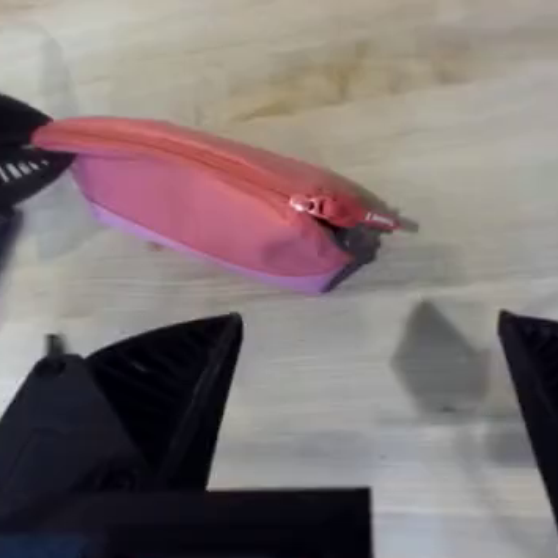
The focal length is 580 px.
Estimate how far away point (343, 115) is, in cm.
41.1
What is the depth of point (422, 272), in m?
0.384
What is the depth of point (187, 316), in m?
0.433
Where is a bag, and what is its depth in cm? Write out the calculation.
Pixel: (214, 197)
Edge pixels: (34, 139), (372, 251)
Size in the image = √((372 − 34)² + (251 − 139)²) = 356 px
Physical size ≈ 23.0 cm
Distance from the camera = focal length × physical size ÷ size in the image = 580 × 23.0 ÷ 356 = 37.5 cm
